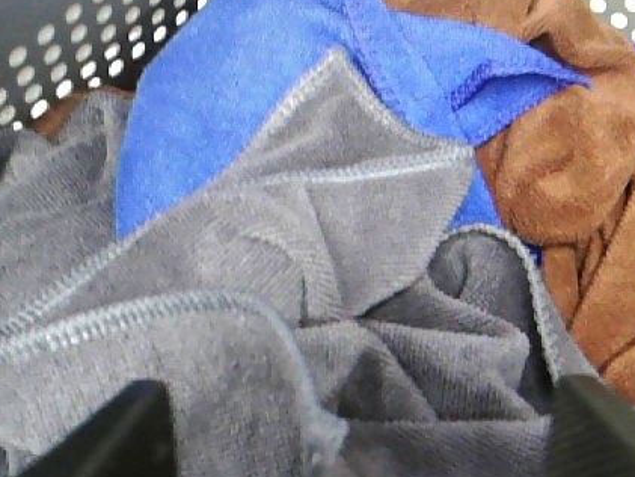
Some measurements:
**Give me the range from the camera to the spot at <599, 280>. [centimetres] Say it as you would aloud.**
Twenty-three centimetres

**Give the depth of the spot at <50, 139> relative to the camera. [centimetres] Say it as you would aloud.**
Twenty-three centimetres

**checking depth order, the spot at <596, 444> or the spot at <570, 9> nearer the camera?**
The spot at <596, 444>

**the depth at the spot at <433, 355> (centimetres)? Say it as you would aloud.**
Eighteen centimetres

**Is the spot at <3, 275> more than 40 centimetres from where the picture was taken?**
No

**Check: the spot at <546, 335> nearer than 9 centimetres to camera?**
No

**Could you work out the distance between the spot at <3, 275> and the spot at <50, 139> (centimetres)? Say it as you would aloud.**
Five centimetres

